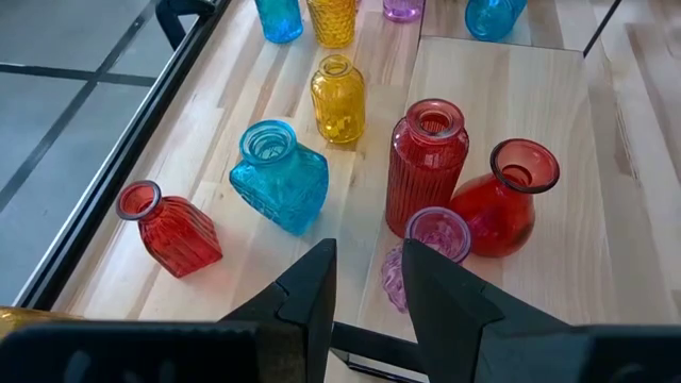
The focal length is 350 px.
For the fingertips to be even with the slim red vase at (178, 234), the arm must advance 7.1 inches.
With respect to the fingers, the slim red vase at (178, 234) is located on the left.
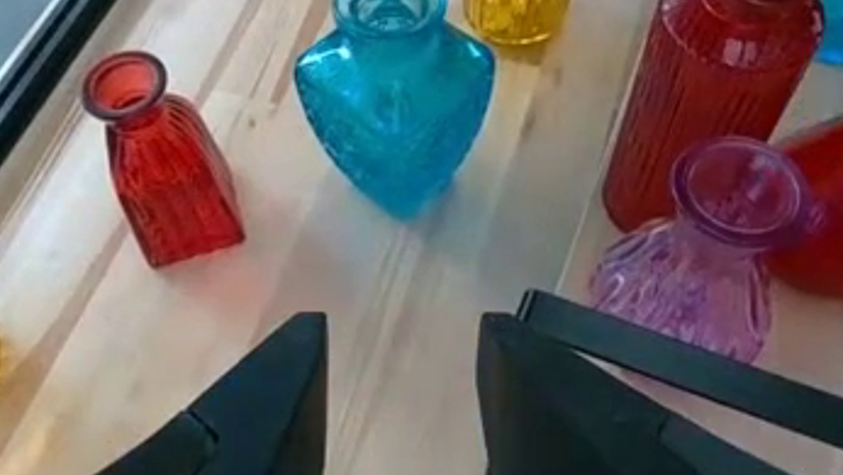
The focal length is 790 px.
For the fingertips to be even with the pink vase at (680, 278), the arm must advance 5.3 inches.
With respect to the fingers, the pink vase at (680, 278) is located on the right.
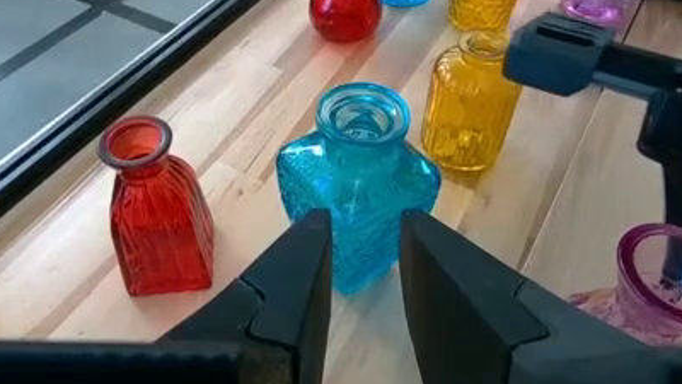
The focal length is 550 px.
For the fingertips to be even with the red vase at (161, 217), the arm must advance 6.6 inches.
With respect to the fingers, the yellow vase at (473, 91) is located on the right.
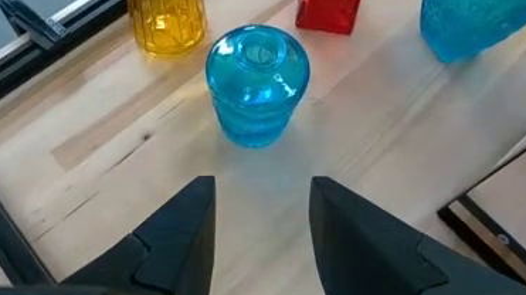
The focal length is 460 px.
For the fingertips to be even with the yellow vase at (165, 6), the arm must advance 10.5 inches.
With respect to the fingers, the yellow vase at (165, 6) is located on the left.
